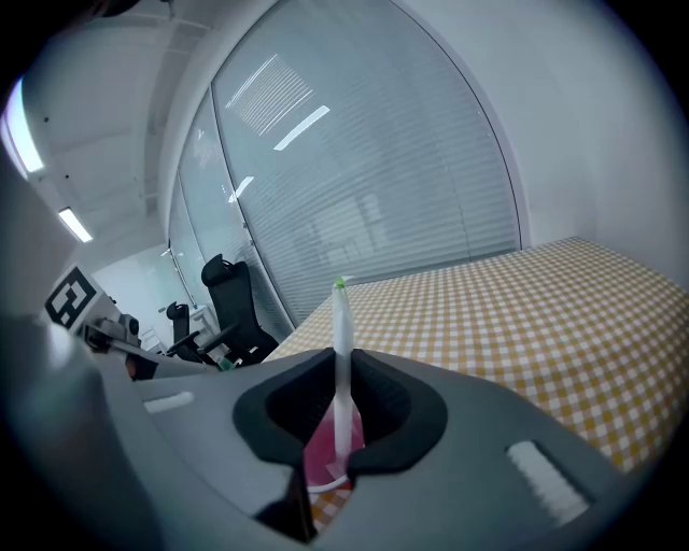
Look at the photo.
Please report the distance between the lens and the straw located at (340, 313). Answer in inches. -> Estimated at 3.9 inches.
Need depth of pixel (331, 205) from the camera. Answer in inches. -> About 21.4 inches from the camera.
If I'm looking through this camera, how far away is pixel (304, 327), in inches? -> About 15.6 inches from the camera.
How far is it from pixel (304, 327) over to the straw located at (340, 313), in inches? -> Around 13.2 inches.
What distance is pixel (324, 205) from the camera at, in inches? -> Somewhere near 21.8 inches.
